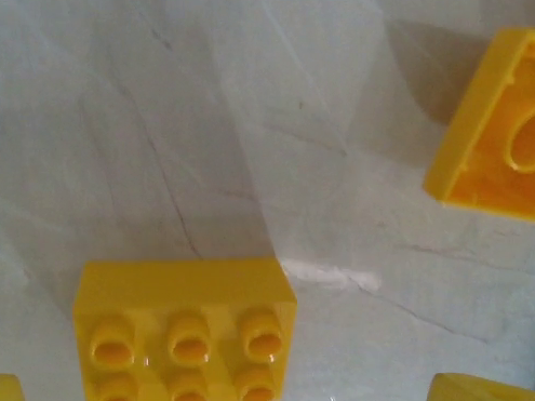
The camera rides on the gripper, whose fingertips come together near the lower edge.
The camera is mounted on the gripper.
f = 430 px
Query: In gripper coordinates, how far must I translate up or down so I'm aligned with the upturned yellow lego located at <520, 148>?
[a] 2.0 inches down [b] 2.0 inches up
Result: [b] 2.0 inches up
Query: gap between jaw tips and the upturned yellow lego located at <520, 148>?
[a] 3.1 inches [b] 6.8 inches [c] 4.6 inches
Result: [a] 3.1 inches
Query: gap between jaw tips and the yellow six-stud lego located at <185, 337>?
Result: 0.6 inches
